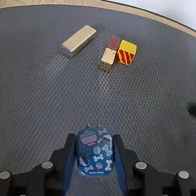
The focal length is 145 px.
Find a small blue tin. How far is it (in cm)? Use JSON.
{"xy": [95, 154], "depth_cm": 10.0}
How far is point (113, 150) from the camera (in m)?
0.104
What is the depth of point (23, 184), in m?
0.064
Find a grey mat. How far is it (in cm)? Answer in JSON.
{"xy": [40, 87], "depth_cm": 20.9}
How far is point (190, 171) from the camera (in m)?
0.187
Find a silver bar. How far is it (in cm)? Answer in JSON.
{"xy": [78, 43], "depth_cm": 24.2}
